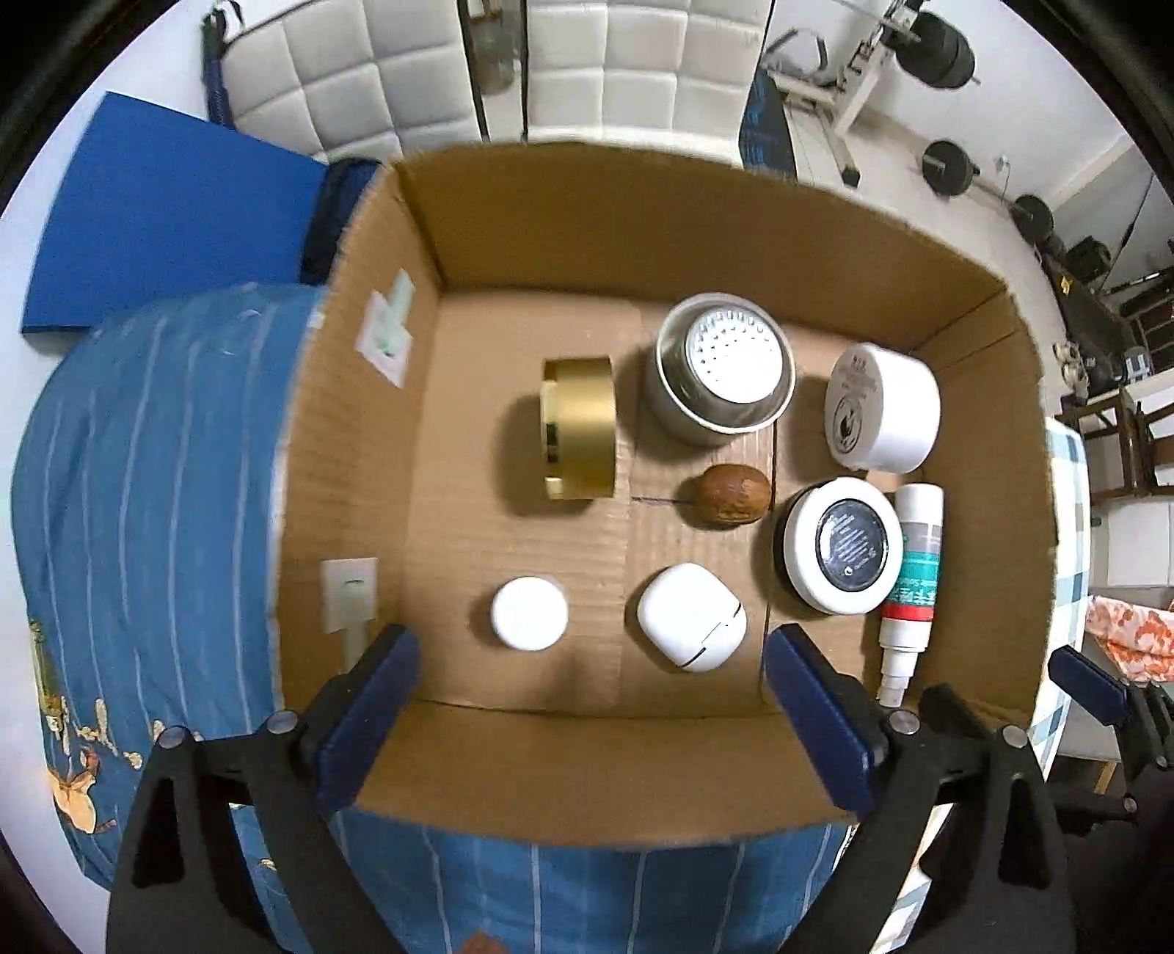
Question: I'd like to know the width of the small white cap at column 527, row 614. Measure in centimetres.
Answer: about 3.1 centimetres

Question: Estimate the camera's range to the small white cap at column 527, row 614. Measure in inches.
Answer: about 6.9 inches

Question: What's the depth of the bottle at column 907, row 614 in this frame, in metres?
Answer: about 0.197 metres

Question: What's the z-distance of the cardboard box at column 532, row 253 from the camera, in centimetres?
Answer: about 20.6 centimetres

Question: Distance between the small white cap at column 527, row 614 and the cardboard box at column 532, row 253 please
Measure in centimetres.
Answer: about 17.4 centimetres

